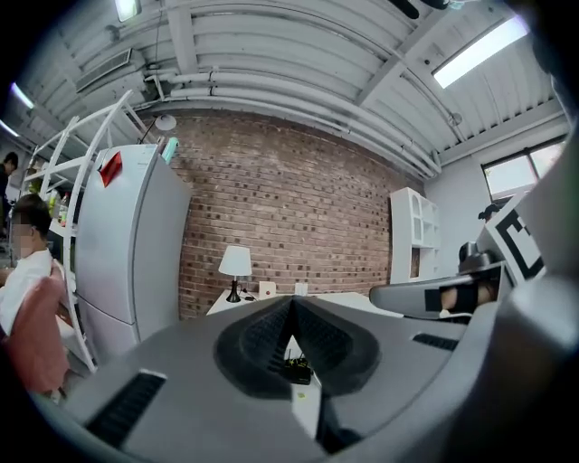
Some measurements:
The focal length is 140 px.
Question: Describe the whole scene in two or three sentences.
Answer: A wide fisheye view looks past a grey gripper into a room with a brick wall and a white ceiling crossed by beams and pipes. A tall white fridge stands on the left near a seated person, and a lamp with a white shade sits on a white surface by the wall. On the right are a white shelving unit, a window and a black-and-white square marker.

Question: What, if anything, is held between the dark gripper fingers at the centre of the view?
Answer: The gripper doesn't appear to be holding anything.

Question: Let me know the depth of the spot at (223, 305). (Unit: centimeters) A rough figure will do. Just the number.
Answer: 67

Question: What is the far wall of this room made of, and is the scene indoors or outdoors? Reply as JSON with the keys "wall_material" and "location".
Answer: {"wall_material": "brick", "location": "indoors"}

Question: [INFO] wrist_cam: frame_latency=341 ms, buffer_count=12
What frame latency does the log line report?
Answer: The log line reports a frame latency of 341 ms.

